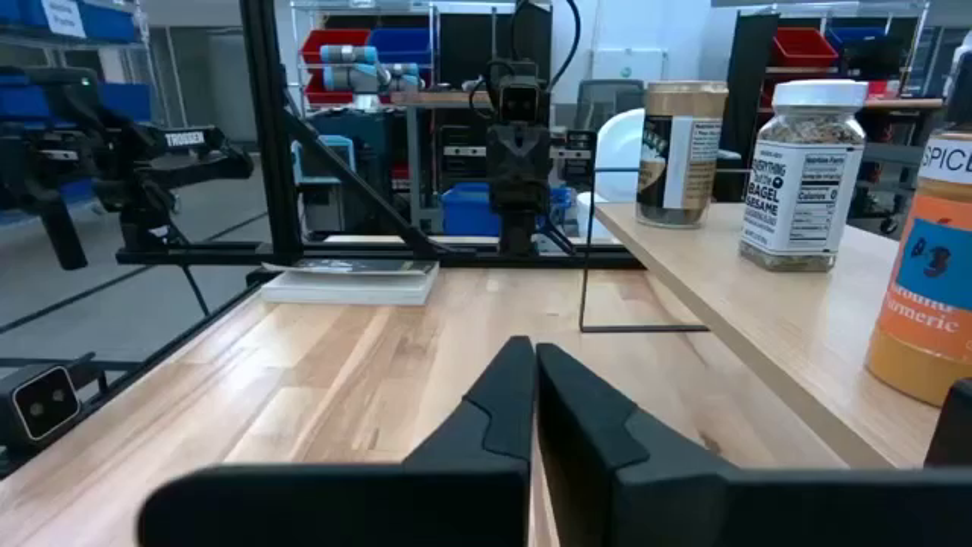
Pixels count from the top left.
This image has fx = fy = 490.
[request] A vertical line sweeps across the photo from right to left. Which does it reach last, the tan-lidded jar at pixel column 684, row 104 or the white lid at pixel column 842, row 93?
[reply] The tan-lidded jar.
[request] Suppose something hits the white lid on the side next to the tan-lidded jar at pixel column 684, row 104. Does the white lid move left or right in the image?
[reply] Right.
